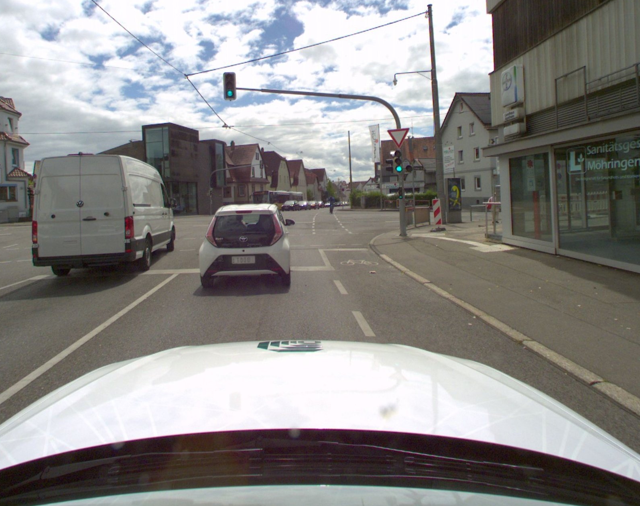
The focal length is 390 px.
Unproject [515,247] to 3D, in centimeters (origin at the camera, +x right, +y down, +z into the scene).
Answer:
(472, -20, 1012)

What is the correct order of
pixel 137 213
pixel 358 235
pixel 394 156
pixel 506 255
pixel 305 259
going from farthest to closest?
pixel 394 156 > pixel 358 235 > pixel 305 259 > pixel 506 255 > pixel 137 213

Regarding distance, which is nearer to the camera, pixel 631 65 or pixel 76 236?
pixel 631 65

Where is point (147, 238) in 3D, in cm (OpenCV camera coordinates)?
(-409, -33, 890)

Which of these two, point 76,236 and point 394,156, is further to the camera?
point 394,156

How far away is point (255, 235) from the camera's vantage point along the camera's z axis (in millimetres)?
6548

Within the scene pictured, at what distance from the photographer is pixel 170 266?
9066 millimetres

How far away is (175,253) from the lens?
1147cm

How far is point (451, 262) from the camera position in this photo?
8.86m

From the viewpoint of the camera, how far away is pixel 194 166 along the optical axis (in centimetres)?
4324

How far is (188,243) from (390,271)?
840 centimetres

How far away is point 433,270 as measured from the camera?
8137mm

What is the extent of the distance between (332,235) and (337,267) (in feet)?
24.4

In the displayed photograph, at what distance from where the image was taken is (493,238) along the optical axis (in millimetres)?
11722

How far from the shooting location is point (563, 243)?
8.56 metres

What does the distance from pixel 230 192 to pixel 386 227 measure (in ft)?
142

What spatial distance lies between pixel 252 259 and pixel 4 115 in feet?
129

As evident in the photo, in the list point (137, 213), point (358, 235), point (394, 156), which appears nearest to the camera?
point (137, 213)

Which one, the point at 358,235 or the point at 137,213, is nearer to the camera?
the point at 137,213

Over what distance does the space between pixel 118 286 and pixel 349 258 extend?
544cm

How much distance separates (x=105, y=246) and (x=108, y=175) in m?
1.36

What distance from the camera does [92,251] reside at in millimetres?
7139

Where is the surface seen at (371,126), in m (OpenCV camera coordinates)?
(6.75, -16.75, 51.07)
